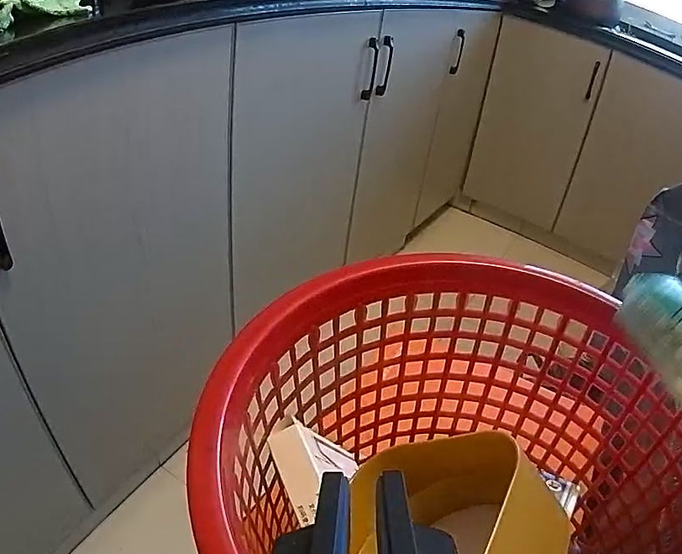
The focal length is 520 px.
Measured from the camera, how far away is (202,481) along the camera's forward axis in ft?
0.414

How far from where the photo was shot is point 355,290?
0.213 m

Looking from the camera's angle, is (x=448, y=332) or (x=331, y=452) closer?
(x=331, y=452)

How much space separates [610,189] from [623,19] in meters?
0.810

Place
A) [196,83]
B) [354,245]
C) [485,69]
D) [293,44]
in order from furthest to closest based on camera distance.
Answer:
[485,69] > [354,245] > [293,44] > [196,83]

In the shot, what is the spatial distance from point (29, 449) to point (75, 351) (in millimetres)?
152

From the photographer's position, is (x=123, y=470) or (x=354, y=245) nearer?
(x=123, y=470)

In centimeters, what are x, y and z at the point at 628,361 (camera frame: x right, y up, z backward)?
(13.0, -3.5, -20.6)

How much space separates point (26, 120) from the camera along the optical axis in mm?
423

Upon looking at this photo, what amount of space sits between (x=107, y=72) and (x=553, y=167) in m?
1.438

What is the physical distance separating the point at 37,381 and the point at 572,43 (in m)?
1.580

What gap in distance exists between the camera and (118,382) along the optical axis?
2.295 ft

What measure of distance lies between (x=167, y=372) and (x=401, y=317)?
66.2 centimetres

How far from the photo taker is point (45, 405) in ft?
1.896

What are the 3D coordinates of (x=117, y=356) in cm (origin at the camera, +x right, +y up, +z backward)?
(-31.8, -10.4, -67.7)

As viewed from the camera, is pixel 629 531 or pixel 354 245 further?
pixel 354 245

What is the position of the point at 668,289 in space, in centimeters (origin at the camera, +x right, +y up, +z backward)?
(9.9, -0.1, -13.4)

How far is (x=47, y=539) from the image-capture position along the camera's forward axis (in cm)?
63.9

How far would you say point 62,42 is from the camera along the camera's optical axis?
41.6 centimetres

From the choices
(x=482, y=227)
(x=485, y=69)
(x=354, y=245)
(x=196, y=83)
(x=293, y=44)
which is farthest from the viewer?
(x=482, y=227)

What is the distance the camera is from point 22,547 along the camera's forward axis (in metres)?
0.590

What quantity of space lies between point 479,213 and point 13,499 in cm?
165.8

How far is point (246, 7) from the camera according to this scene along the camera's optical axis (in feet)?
2.001
